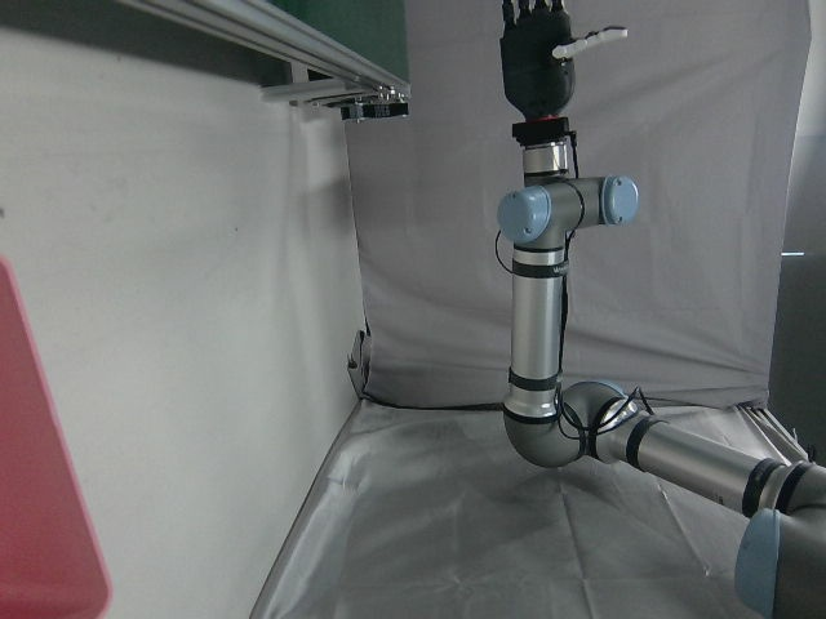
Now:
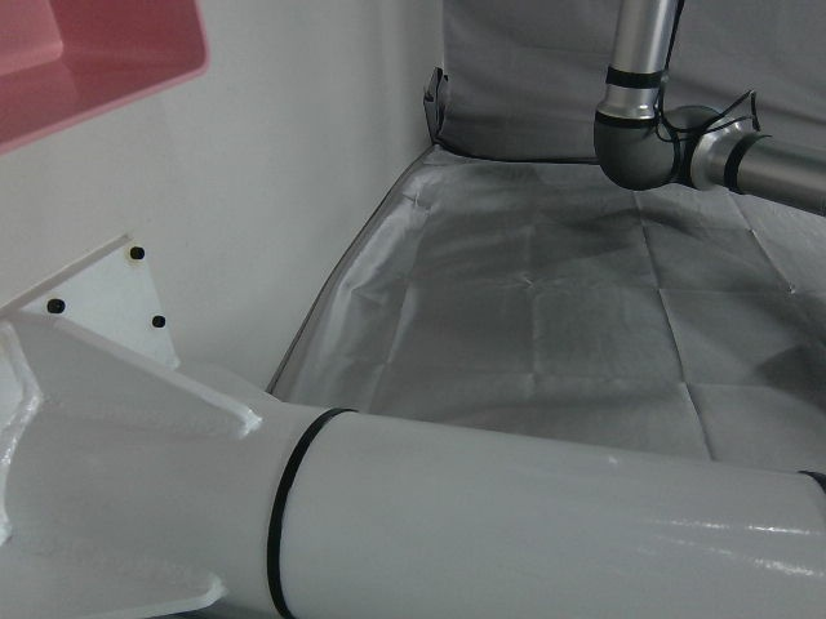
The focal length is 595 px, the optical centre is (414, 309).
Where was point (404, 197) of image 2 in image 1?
[331, 482]
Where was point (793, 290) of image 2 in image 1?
[707, 572]
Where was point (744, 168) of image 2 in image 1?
[643, 451]
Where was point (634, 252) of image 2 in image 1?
[557, 530]
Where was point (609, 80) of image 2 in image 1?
[511, 381]
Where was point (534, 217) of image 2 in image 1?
[460, 487]
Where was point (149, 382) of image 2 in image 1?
out of view
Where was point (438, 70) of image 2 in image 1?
[360, 332]
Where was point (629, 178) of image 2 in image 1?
[542, 462]
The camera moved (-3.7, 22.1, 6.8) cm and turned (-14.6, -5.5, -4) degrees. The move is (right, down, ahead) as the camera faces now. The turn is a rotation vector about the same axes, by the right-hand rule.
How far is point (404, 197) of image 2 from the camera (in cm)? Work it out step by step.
Match in image 1: (331, 482)
Lens distortion: small
Corrected for the turn = (331, 482) rotated by (14.6, 5.5, 4) degrees = (385, 321)
Parallax in y = 321 − 197 = 124 px
Pixels from centre = 321 − 309 = 12 px
Depth = (focal length × move down − pixels from centre × move ahead) ÷ parallax = (595 × 22.1 − 12 × 6.8) ÷ 124 = (13149.5 − 81.6) ÷ 124 = 13067.9 ÷ 124 = 105.4 cm
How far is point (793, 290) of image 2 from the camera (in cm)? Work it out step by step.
Match in image 1: (707, 572)
Lens distortion: small
Corrected for the turn = (707, 572) rotated by (14.6, 5.5, 4) degrees = (741, 435)
Parallax in y = 435 − 290 = 145 px
Pixels from centre = 435 − 309 = 126 px
Depth = (focal length × move down − pixels from centre × move ahead) ÷ parallax = (595 × 22.1 − 126 × 6.8) ÷ 145 = (13149.5 − 856.8) ÷ 145 = 12292.7 ÷ 145 = 84.8 cm
